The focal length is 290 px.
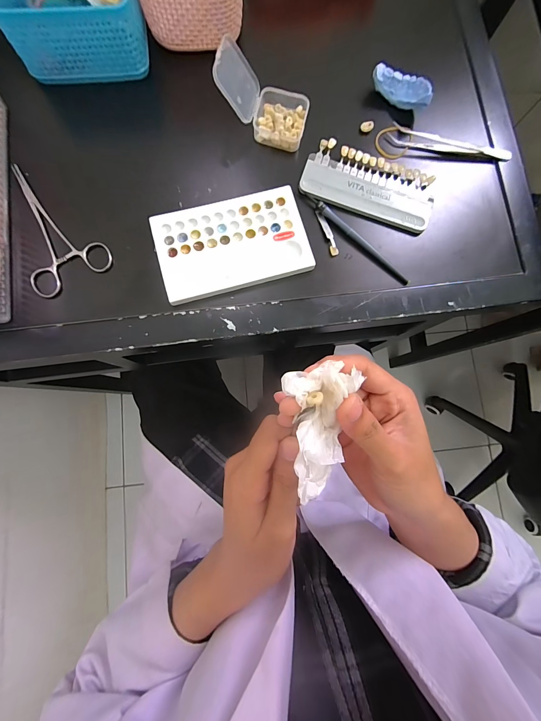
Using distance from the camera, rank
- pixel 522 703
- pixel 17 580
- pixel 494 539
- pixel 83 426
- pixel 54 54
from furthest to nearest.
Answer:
pixel 83 426 → pixel 17 580 → pixel 54 54 → pixel 494 539 → pixel 522 703

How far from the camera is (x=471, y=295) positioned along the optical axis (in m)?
0.318

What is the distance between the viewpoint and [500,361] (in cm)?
103.7

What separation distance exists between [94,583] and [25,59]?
40.92 inches

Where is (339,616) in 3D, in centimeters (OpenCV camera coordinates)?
(5.0, 18.4, 21.2)

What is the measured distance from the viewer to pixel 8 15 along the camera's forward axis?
26.8 centimetres

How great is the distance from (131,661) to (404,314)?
39.1 centimetres

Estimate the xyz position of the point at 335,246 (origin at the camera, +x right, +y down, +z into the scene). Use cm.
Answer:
(6.9, -12.2, 31.7)

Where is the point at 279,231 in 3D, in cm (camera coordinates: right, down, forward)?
(1.0, -13.5, 30.9)

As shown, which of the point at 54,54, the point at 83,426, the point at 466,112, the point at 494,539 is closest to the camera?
the point at 494,539

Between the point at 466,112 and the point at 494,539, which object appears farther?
the point at 466,112

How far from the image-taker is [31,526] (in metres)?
0.602

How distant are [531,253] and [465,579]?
13.44 inches

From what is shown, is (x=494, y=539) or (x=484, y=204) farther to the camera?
(x=484, y=204)

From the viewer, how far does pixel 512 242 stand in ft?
1.099

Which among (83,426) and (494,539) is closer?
(494,539)

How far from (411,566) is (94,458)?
2.955 ft

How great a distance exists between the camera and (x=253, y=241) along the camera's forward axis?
30.7 centimetres

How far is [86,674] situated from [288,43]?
29.19 inches

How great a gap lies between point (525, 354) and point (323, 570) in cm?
122.1

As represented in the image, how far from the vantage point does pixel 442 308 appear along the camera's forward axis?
0.315m

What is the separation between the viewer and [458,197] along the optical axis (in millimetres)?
337

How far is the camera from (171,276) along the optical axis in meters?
0.296
